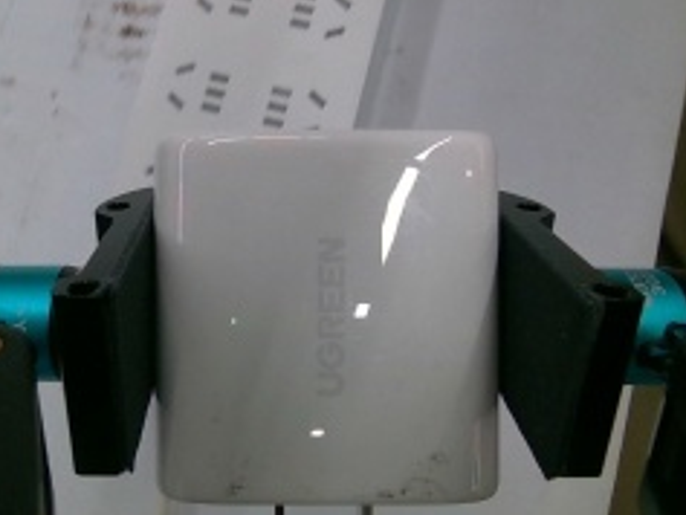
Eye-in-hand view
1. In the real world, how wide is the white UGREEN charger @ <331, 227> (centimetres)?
4.7cm or so.
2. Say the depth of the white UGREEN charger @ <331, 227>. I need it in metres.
0.085m or so.
